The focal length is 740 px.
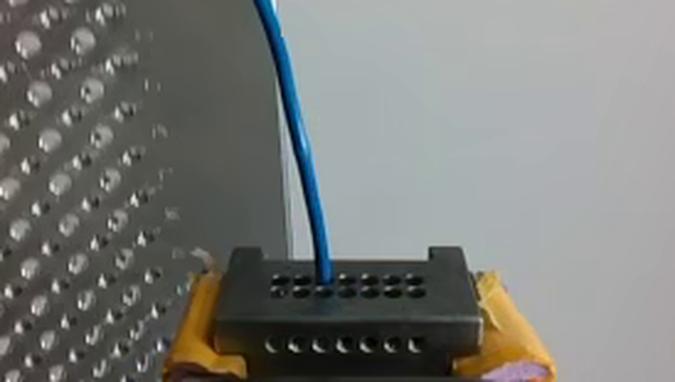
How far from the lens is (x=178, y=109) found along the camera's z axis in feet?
0.991

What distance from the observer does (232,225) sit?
1.082ft

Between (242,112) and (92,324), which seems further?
(92,324)

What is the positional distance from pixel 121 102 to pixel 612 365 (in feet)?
4.022

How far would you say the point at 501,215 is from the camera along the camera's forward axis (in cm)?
114.9

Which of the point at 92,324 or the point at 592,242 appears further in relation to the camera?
the point at 592,242

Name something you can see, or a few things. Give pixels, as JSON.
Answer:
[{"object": "blue cable", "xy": [286, 82]}]

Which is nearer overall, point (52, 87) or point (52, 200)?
point (52, 87)

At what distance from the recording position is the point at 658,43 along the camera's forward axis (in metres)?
1.052

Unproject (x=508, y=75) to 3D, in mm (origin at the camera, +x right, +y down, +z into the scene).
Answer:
(240, -162, 1043)

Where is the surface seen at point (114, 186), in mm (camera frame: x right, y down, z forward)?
(-94, -2, 313)

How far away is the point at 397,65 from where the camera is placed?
1.015m

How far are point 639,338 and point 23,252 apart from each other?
1.210 meters

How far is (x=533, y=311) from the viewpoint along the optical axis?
4.073 feet

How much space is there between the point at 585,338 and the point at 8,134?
1170 millimetres

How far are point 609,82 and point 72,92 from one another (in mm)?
930

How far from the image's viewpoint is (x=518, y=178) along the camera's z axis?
3.687ft

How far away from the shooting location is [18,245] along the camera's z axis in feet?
1.044
